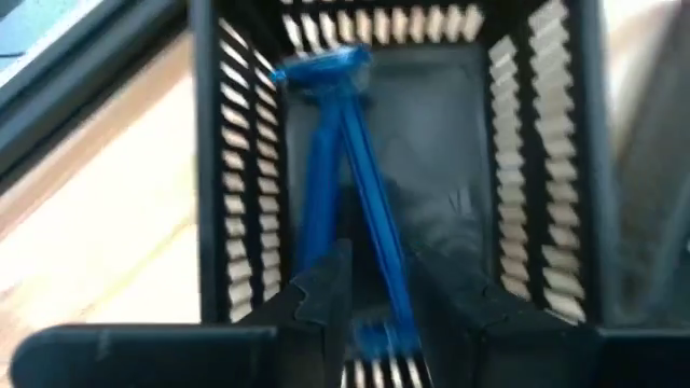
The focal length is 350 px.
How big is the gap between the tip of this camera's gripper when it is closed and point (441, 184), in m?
0.052

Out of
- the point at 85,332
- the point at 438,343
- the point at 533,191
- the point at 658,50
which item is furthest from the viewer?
the point at 658,50

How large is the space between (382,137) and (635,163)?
105 millimetres

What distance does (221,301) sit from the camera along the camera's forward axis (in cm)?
9.4

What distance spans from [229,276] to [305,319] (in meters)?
0.048

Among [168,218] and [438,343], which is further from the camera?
[168,218]

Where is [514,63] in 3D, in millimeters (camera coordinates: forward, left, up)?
(123, -59, 48)

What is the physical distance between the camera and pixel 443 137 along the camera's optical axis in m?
0.146

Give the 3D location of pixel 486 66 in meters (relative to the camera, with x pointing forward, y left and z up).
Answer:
(0.141, -0.057, 0.053)

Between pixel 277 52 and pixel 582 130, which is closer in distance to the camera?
pixel 582 130

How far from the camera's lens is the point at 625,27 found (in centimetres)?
14.5

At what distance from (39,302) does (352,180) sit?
143 mm

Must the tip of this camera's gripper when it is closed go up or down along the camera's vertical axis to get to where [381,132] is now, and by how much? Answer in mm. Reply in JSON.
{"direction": "up", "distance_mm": 46}

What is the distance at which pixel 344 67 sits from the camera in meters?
0.126

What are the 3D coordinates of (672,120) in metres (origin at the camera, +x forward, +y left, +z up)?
(0.143, -0.134, 0.032)

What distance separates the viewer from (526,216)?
121 mm

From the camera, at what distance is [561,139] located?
0.340ft

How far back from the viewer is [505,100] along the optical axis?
5.13 inches

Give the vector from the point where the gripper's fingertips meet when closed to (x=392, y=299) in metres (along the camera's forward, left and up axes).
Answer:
(0.015, -0.006, -0.017)

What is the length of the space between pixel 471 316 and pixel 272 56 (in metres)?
0.116

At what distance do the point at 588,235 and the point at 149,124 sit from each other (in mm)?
166

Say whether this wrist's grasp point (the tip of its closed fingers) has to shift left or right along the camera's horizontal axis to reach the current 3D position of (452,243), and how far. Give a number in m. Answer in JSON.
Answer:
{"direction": "right", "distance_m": 0.033}

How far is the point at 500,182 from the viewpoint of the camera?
13.6cm

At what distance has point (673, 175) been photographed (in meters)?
0.142

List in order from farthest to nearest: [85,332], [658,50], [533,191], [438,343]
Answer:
[658,50] → [533,191] → [438,343] → [85,332]

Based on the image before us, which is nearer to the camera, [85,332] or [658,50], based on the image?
[85,332]

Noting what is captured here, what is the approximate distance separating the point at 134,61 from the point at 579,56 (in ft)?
0.538
